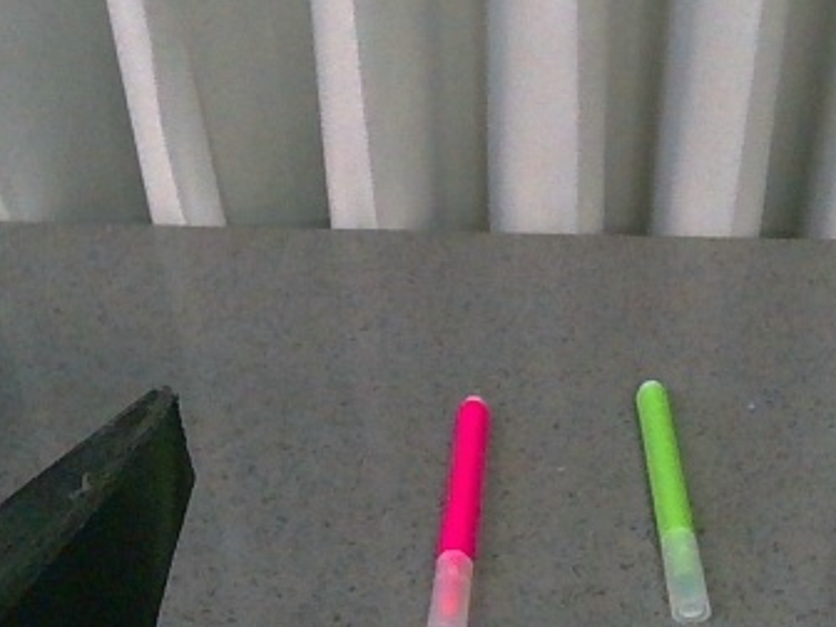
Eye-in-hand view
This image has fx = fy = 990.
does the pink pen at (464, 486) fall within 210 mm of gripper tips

no

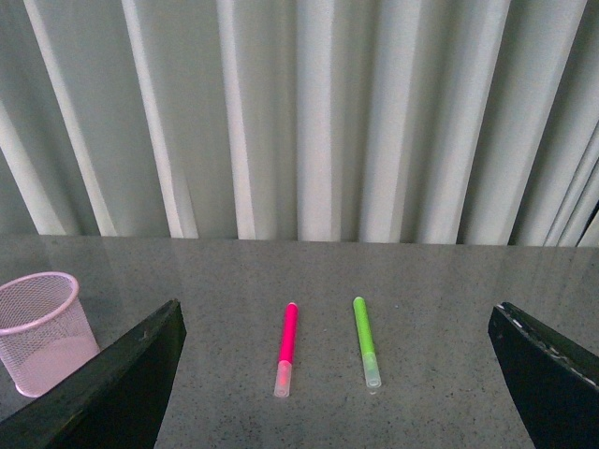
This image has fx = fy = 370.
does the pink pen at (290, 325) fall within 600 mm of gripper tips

yes

